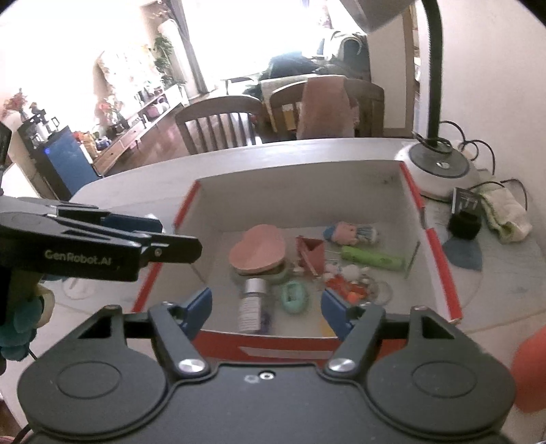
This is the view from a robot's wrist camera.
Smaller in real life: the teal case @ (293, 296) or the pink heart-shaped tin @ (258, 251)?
the teal case
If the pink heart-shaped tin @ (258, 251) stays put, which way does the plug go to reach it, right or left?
left
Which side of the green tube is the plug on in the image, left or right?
right
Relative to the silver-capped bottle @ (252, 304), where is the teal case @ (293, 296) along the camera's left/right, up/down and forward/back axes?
right 45 millimetres, up 3 millimetres, forward 19 millimetres
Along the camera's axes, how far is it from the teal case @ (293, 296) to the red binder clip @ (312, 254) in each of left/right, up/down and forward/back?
right 21 millimetres, up 46 millimetres, forward 4 millimetres
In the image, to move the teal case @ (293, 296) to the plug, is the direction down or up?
up
